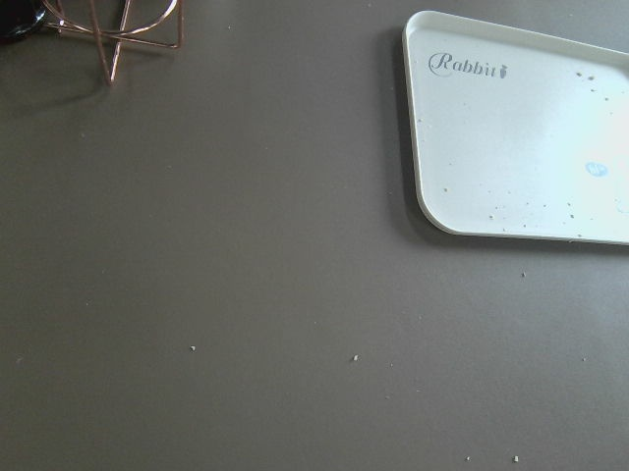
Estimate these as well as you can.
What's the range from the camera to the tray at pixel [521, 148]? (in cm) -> I'd estimate 43 cm.
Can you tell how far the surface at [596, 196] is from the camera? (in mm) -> Roughly 433 mm from the viewpoint.
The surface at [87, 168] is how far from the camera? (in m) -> Approximately 0.31 m.
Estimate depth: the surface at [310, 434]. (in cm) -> Maybe 30 cm.
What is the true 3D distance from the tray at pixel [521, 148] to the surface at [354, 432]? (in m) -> Somewhere around 0.30 m.
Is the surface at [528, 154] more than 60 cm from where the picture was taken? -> No
